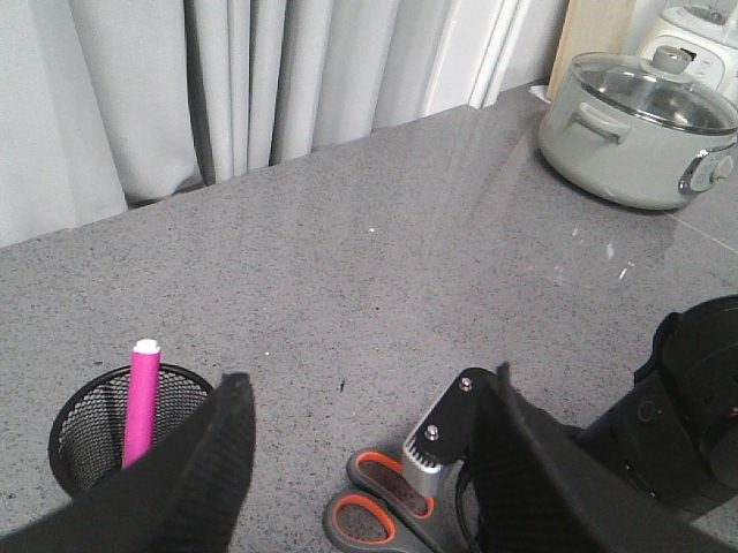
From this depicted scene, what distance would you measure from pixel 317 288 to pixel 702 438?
1.244 ft

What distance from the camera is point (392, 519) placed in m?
0.40

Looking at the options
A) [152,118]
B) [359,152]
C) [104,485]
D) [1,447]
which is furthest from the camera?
[359,152]

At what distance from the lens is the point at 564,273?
0.66 meters

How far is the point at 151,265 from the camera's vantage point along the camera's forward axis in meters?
0.54

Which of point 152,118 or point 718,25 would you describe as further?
point 718,25

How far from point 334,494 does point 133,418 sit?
0.16 m

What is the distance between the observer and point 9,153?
1.534 feet

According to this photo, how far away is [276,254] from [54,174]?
0.21 meters

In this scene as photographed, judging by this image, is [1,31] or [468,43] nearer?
[1,31]

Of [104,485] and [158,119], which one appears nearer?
[104,485]

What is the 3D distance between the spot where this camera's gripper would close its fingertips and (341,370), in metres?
0.38

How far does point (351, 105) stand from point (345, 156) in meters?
0.07

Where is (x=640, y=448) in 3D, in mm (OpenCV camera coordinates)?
(123, 89, 261)

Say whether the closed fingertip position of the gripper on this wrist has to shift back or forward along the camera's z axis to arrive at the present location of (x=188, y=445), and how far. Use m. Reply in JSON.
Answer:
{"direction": "back", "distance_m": 0.033}

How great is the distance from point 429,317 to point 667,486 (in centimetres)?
32.7

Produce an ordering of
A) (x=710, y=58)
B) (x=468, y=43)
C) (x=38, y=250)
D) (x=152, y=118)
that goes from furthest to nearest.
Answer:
1. (x=710, y=58)
2. (x=468, y=43)
3. (x=152, y=118)
4. (x=38, y=250)

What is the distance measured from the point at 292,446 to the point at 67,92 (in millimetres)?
338

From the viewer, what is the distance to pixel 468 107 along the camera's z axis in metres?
0.97

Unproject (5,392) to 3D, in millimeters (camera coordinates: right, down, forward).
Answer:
(-262, 100, 412)

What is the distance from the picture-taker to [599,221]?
0.77 m

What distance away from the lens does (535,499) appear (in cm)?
8.1

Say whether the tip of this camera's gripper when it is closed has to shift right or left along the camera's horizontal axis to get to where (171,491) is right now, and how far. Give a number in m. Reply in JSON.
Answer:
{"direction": "left", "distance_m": 0.024}

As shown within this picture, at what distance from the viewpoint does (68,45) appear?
1.477 feet

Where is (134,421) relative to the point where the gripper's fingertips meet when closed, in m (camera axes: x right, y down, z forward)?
(-0.129, 0.059, 0.198)

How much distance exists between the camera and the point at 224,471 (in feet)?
0.29

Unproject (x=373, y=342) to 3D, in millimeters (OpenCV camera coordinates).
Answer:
(3, 82, 521)
